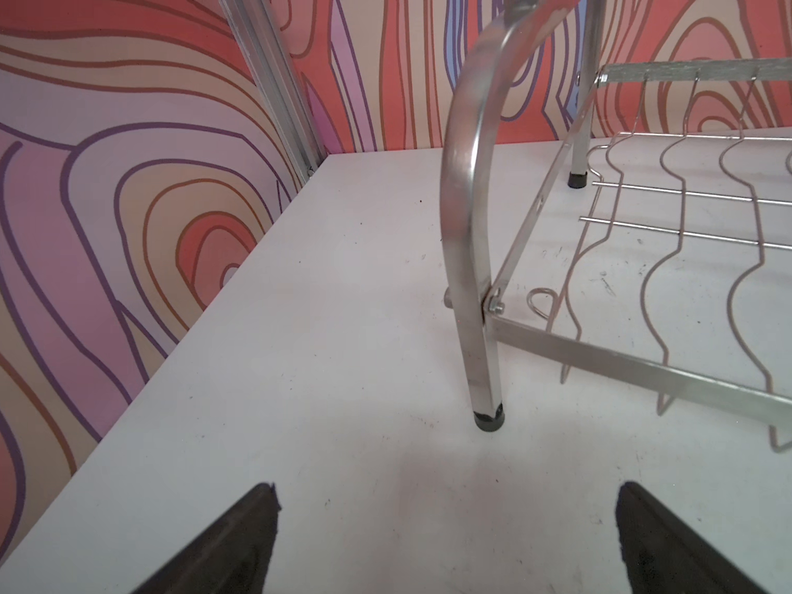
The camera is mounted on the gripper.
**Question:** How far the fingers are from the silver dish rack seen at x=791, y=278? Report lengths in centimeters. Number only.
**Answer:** 25.3

